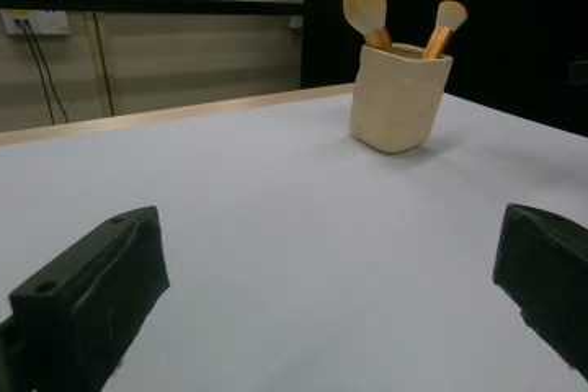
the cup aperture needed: 97 mm
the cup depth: 368 mm
